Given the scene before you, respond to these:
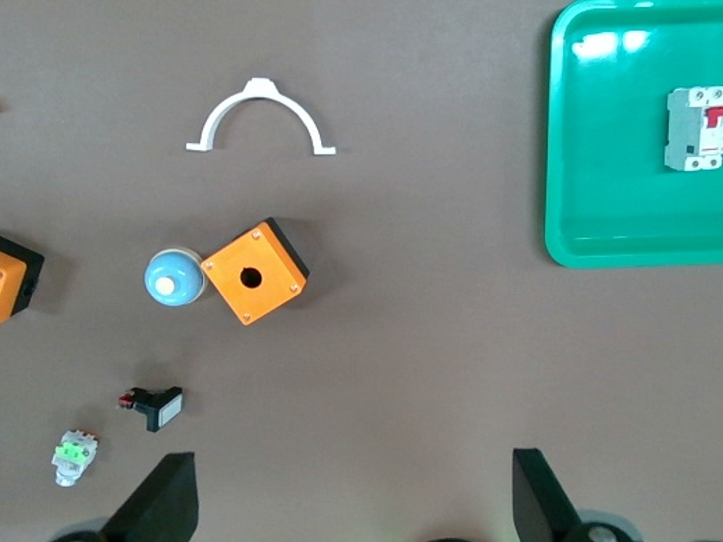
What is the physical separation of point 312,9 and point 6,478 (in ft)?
2.231

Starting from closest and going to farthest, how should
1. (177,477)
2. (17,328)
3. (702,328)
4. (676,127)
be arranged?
(177,477) < (676,127) < (702,328) < (17,328)

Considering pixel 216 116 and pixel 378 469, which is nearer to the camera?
pixel 216 116

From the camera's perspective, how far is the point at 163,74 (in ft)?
1.805

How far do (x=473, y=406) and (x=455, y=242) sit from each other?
0.203m

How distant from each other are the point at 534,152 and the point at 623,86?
108mm

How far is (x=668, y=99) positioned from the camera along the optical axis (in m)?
0.526

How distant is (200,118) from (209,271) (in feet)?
0.524

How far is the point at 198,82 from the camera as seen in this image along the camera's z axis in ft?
1.805

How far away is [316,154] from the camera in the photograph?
0.554 meters

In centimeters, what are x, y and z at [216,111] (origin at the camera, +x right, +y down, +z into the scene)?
(-14.3, -15.8, 53.8)

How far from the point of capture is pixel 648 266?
549 millimetres

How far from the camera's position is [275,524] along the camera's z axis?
0.701 m

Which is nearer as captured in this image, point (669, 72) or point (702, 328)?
point (669, 72)

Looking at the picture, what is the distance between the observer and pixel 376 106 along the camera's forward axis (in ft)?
1.796

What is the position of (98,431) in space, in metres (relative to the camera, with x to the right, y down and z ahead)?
(-0.322, 0.197, 0.675)

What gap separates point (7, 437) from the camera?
68.4 centimetres

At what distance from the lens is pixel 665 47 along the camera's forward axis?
20.24 inches

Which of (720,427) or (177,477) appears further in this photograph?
(720,427)

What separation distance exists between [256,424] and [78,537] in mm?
571

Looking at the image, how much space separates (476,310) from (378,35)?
1.014 ft

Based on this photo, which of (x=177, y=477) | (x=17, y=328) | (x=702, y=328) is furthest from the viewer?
(x=17, y=328)

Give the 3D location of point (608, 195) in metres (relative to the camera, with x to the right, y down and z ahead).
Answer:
(0.263, -0.081, 0.558)
